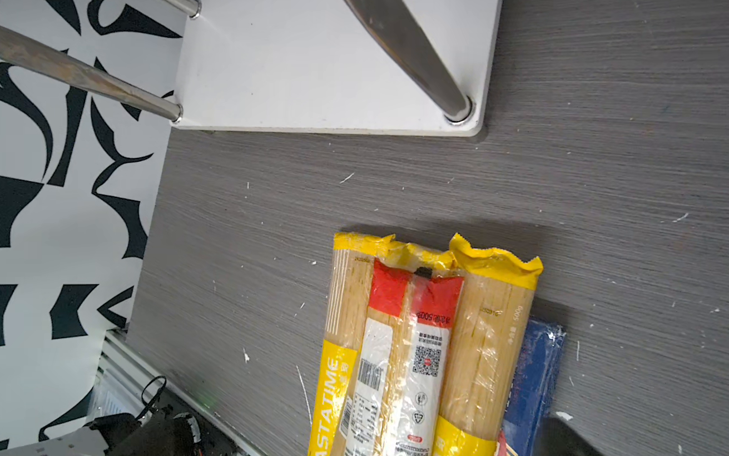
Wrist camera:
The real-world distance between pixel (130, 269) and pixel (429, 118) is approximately 69 cm.
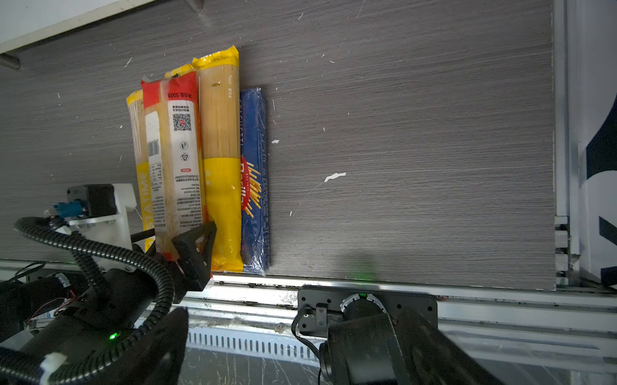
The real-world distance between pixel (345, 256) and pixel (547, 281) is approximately 26 cm.
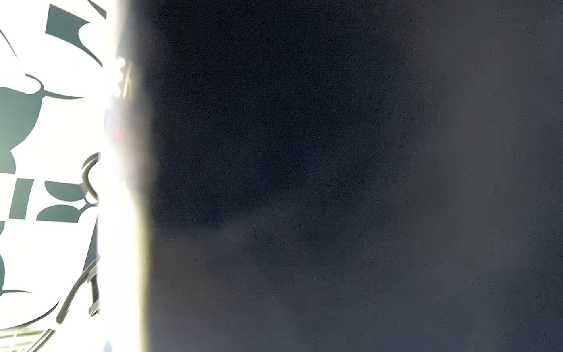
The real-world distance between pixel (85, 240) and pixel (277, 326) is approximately 66 cm.
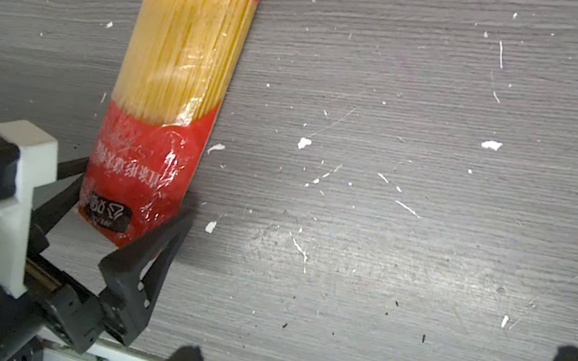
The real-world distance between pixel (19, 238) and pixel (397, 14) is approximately 26 cm.
